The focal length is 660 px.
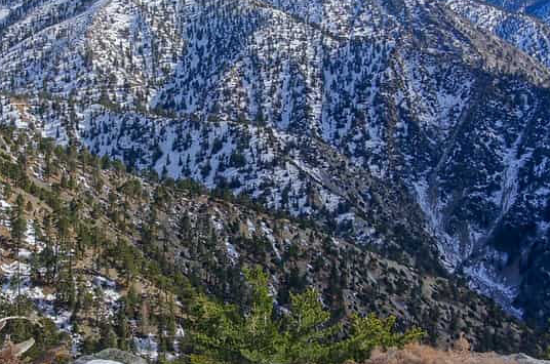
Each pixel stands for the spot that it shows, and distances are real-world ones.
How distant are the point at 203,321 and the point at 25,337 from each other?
956 inches

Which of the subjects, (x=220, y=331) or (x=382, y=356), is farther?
(x=220, y=331)

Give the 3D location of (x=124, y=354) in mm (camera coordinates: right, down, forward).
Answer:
(-4939, 5650, 21341)

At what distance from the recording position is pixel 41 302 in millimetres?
66170

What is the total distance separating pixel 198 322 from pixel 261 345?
725 cm

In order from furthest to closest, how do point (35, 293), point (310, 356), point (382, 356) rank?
point (35, 293), point (310, 356), point (382, 356)

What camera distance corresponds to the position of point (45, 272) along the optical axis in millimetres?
72452

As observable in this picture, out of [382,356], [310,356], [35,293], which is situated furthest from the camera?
[35,293]

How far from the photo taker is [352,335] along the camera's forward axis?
92.3 feet

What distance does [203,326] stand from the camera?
30478 mm

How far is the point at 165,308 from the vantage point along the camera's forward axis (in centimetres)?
7294

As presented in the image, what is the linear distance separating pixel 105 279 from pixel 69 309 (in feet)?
36.2

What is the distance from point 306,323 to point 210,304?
18.0 ft

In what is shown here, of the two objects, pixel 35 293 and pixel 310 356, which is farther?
pixel 35 293

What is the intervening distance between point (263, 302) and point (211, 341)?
2.68 m

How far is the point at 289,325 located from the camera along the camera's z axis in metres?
25.6

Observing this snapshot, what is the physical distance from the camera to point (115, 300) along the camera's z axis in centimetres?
7295

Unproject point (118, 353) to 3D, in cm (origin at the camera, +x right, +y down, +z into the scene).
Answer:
(-521, 569, 2159)

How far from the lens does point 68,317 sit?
6559 centimetres

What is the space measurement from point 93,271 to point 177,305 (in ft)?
36.0

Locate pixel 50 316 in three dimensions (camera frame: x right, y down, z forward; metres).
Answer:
(-22.49, 13.58, 64.15)

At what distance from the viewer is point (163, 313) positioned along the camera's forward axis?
234 ft
